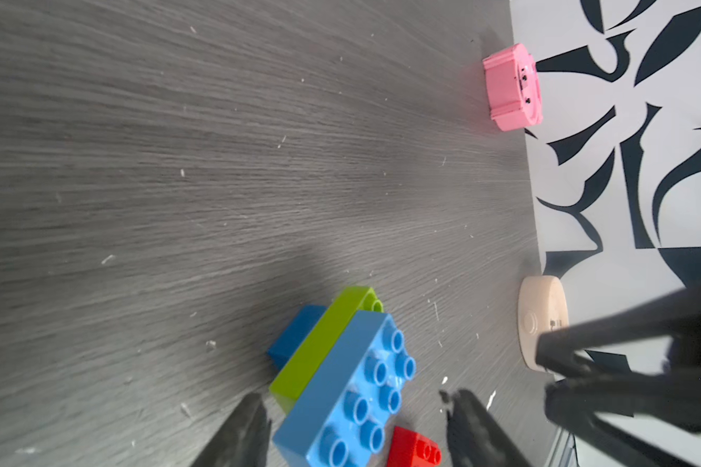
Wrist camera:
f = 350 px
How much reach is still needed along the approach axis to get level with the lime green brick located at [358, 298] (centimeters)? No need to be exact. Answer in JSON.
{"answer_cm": 7}
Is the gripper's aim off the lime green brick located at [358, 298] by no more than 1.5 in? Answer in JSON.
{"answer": true}
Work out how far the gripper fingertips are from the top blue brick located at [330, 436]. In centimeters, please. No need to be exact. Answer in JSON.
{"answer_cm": 2}
